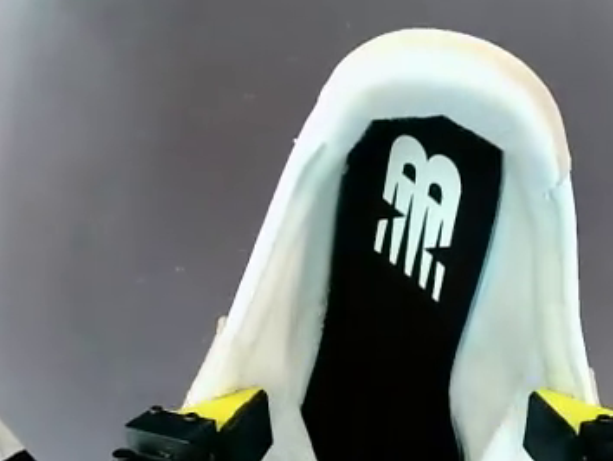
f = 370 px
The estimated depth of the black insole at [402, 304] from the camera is 13.7 cm.
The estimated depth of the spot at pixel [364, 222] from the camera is 14.0 cm.
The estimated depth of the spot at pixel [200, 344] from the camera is 21.5 cm.
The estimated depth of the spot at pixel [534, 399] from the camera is 7.8 cm.
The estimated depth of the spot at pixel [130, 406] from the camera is 24.7 cm.
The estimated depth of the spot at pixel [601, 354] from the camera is 14.4 cm.
